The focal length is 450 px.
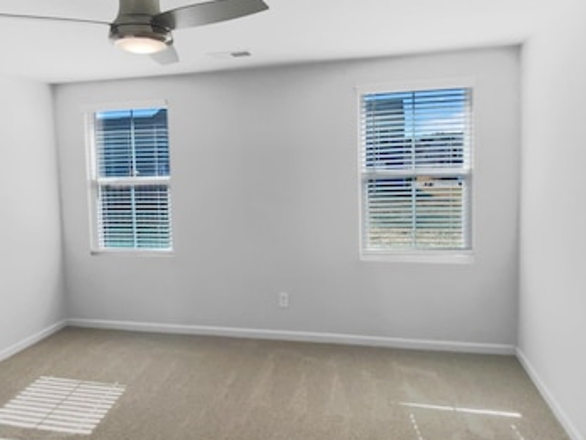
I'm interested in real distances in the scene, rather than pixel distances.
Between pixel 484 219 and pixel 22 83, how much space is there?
4.04m

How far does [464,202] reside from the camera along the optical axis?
3.69 meters

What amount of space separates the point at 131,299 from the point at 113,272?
316mm

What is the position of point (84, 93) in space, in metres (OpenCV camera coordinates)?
(-1.97, -1.19, 4.14)

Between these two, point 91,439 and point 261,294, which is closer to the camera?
point 91,439

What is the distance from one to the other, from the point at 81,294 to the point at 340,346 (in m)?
2.56

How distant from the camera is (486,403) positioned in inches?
115

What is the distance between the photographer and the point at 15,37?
2699 millimetres

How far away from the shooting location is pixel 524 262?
3423 millimetres

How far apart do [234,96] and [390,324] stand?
234 centimetres

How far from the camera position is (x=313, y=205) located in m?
3.84

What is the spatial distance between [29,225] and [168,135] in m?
1.48

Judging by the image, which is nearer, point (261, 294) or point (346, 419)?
point (346, 419)

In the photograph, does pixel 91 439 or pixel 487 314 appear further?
pixel 487 314

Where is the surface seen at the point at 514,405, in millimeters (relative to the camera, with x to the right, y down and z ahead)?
(1375, 1162, 2908)

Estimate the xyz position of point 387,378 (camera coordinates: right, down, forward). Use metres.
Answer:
(0.66, 1.14, 3.28)

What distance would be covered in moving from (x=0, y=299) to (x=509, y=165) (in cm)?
420

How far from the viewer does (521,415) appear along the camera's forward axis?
2.79 meters

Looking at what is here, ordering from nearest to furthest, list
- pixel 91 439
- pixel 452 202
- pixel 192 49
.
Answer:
pixel 91 439 → pixel 192 49 → pixel 452 202

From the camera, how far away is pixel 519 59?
3.44 meters

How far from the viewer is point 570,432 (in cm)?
258

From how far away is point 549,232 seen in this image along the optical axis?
9.49 ft

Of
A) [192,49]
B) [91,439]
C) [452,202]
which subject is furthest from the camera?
[452,202]
